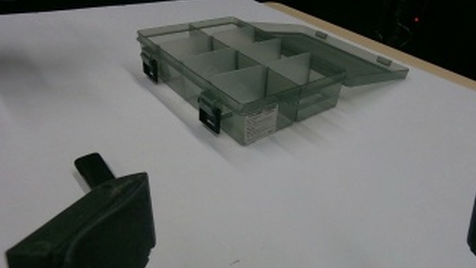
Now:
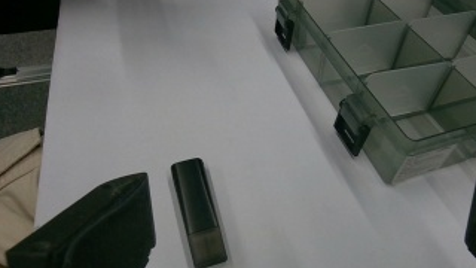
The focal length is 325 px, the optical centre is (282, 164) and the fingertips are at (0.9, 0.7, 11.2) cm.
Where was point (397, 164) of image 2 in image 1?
[242, 126]
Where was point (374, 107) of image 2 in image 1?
[219, 95]
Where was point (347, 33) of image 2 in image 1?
[194, 58]
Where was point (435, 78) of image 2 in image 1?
[258, 76]
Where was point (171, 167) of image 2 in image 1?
[75, 163]
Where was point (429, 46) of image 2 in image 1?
[251, 59]
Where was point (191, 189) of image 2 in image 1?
[97, 177]
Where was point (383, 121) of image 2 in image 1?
[224, 99]
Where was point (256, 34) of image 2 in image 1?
[129, 77]
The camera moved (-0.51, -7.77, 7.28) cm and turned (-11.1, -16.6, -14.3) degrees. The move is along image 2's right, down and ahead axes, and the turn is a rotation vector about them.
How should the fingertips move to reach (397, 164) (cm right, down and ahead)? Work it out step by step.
Match in image 1: (242, 126)
Lens distortion: small
With the camera's turn undone = (242, 126) rotated by (11.1, 16.6, 14.3) degrees = (356, 62)
Disparity in y = 62 - 164 = -102 px
Pixels from centre = 62 - 164 = -102 px
Depth = (focal length * move down - pixels from centre * move ahead) / disparity = (325 * (-7.77) - (-102) * 7.28) / (-102) = (-2525.25 - (-742.56)) / (-102) = -1782.69 / (-102) = 17.5 cm
Right of the camera = (x - centre x) * depth / focal length = (397 - 282) * 17.5 / 325 = 6.2 cm
Down from the camera = (y - centre y) * depth / focal length = (164 - 164) * 17.5 / 325 = 0.0 cm
Offset = (right, down, depth) - fingertips = (6.2, 0.0, 17.5) - (0.9, 0.7, 11.2) = (5.3, -0.7, 6.3) cm
If I closed now, would that point be between the fingertips? no
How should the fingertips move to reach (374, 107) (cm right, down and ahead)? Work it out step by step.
Match in image 1: (219, 95)
Lens distortion: small
With the camera's turn undone = (219, 95) rotated by (11.1, 16.6, 14.3) degrees = (341, 24)
Disparity in y = 24 - 107 = -83 px
Pixels from centre = 24 - 164 = -140 px
Depth = (focal length * move down - pixels from centre * move ahead) / disparity = (325 * (-7.77) - (-140) * 7.28) / (-83) = (-2525.25 - (-1019.2)) / (-83) = -1506.05 / (-83) = 18.1 cm
Right of the camera = (x - centre x) * depth / focal length = (374 - 282) * 18.1 / 325 = 5.1 cm
Down from the camera = (y - centre y) * depth / focal length = (107 - 164) * 18.1 / 325 = -3.2 cm
Offset = (right, down, depth) - fingertips = (5.1, -3.2, 18.1) - (0.9, 0.7, 11.2) = (4.2, -3.9, 6.9) cm
If I closed now, would that point be between the fingertips? no
